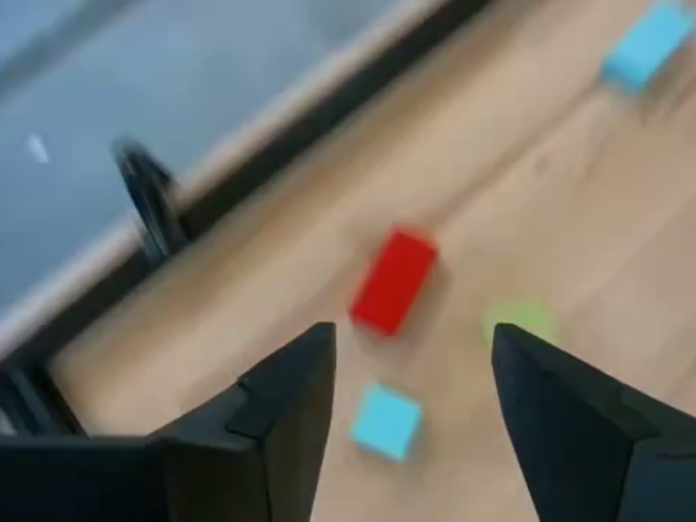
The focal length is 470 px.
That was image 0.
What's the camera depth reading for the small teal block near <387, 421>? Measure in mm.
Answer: Roughly 242 mm.
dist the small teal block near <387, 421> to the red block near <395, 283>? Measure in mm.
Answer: roughly 73 mm
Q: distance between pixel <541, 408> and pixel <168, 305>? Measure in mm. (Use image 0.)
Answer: Best guess: 253 mm.
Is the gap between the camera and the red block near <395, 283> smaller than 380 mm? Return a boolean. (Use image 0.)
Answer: true
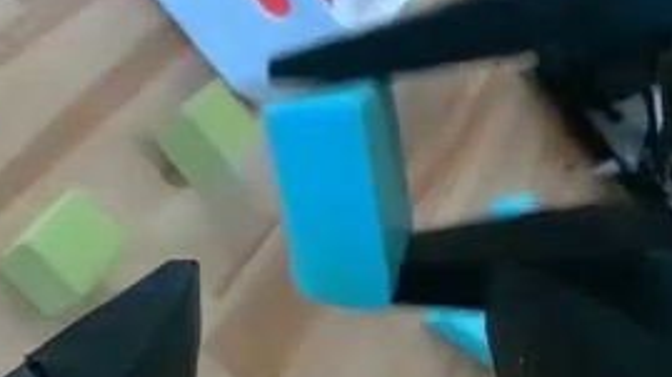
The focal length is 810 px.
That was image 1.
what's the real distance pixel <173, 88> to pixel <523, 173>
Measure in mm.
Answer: Somewhere around 269 mm.
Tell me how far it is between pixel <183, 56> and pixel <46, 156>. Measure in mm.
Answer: The distance is about 93 mm.
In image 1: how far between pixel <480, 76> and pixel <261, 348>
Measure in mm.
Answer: I'd say 282 mm.
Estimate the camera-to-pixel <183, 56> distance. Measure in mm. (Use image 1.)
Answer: Approximately 375 mm.
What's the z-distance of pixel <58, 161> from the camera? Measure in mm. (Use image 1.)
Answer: 310 mm.
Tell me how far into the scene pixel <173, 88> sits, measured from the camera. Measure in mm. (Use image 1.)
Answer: Somewhere near 364 mm.
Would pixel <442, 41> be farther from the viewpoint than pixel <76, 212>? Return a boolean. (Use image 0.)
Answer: false
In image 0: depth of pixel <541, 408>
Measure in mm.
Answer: It's about 81 mm away.
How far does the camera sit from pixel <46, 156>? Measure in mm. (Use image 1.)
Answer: Pixel <46, 156> sits about 307 mm away.
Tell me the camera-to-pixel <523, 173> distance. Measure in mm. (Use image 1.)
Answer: 544 mm or so.
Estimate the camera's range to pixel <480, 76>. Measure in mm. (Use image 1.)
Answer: Estimated at 552 mm.
